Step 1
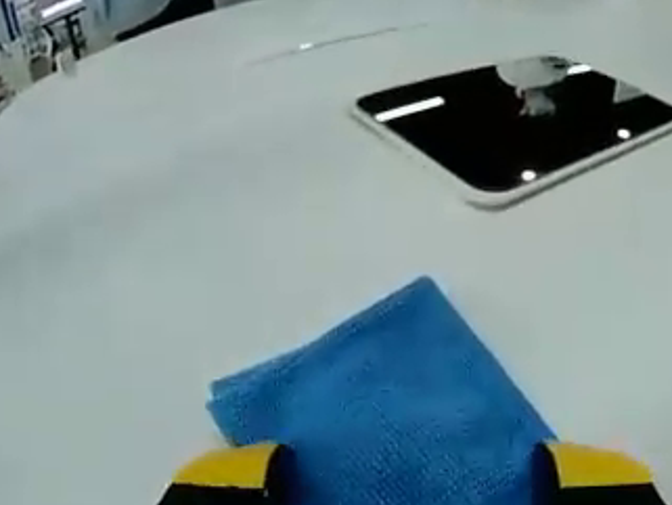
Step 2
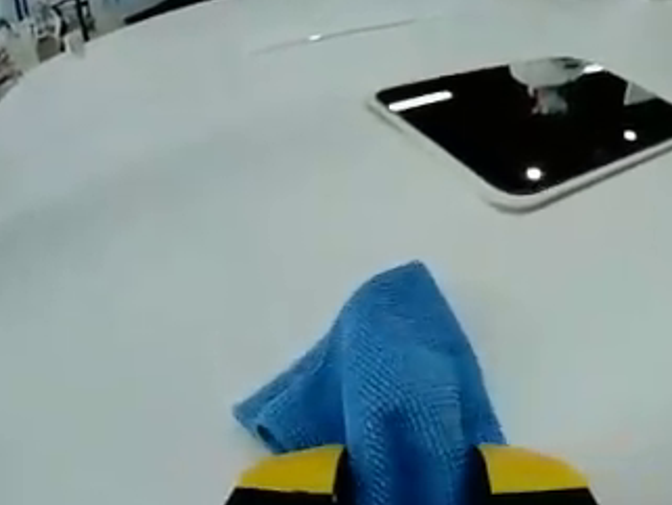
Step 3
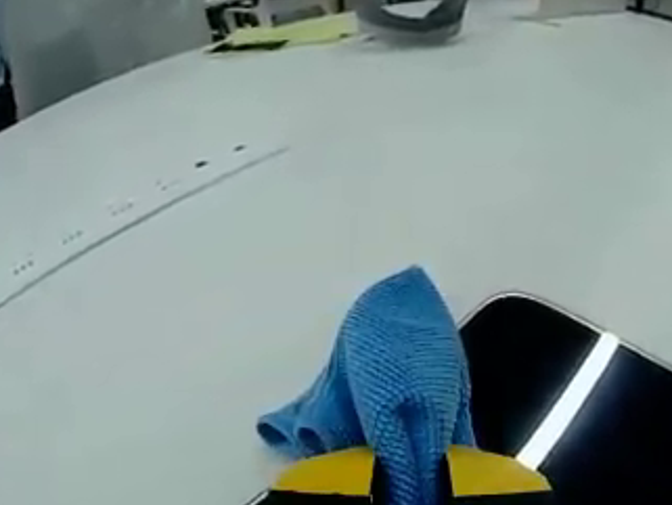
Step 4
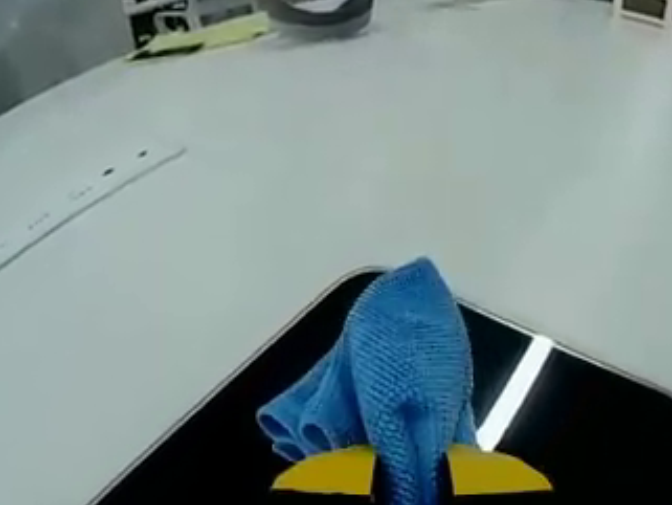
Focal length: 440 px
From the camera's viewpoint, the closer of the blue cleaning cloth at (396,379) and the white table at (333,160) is the blue cleaning cloth.
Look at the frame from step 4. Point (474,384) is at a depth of 15 cm.
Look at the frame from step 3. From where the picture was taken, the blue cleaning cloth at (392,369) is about 12 cm away.
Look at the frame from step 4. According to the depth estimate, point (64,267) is 24 cm from the camera.
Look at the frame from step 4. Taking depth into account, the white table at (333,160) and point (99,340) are 19 cm apart.
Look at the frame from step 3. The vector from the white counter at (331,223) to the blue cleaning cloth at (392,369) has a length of 14 cm.
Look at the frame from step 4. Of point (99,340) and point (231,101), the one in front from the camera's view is point (99,340).
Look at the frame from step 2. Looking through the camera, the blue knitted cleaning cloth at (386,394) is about 11 cm away.
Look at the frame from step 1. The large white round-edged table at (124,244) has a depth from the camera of 24 cm.
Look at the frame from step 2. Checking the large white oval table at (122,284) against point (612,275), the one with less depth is point (612,275).
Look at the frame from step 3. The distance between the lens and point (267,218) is 26 cm.
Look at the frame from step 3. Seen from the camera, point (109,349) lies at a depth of 19 cm.
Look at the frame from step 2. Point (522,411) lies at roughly 13 cm from the camera.
